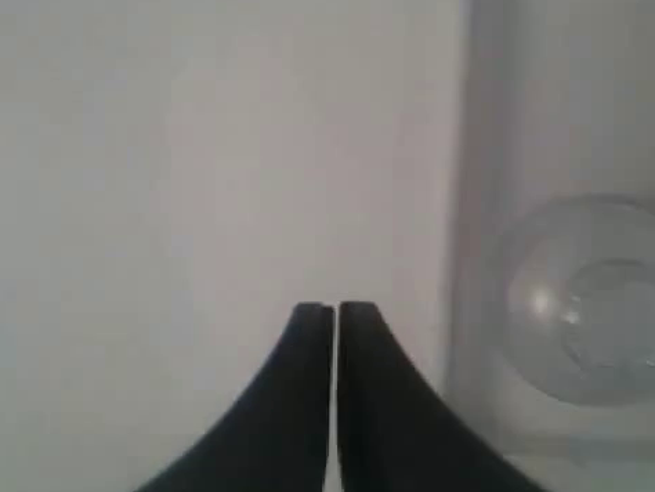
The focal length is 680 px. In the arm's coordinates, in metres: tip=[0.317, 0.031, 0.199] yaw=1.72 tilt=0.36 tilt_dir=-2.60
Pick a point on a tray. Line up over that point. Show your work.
Tray: at (616, 39)
Spot straight below the gripper: (388, 213)
Error right in the picture ≈ 0.103 m
Error up in the picture ≈ 0.082 m
Picture right, in the arm's axes = (cos(yaw), sin(yaw)) = (cos(1.72), sin(1.72)) = (-0.149, 0.989)
Picture up, in the arm's axes = (-sin(yaw), cos(yaw)) = (-0.989, -0.149)
Move = error right × picture right + error up × picture up = 0.103 × (-0.149, 0.989) + 0.082 × (-0.989, -0.149) = (-0.096, 0.090) m
New position = tip + move = (0.317, 0.031) + (-0.096, 0.090) = (0.221, 0.121) m
Length of the move = √((-0.096)² + 0.090²) = 0.132 m
Lined up already (within 0.02 m)? 0.132 ≥ 0.02, so no
